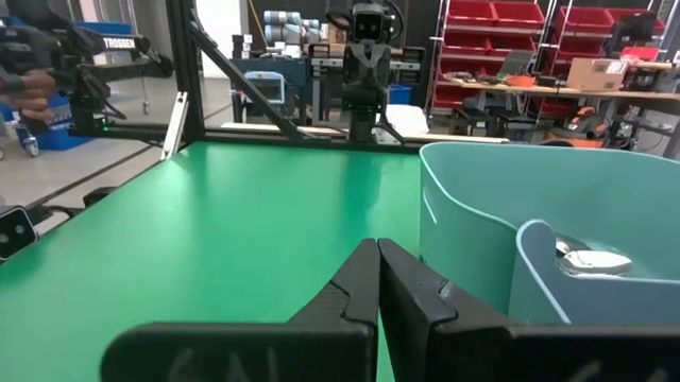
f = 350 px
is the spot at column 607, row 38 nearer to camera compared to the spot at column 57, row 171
no

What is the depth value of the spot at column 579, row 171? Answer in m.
0.397

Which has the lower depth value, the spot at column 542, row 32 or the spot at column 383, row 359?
spot at column 383, row 359

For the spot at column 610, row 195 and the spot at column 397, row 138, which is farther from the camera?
spot at column 397, row 138

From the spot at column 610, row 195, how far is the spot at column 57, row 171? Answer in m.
3.518

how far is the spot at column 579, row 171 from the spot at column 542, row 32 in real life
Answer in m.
4.172

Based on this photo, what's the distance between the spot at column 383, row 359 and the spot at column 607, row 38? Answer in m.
4.770

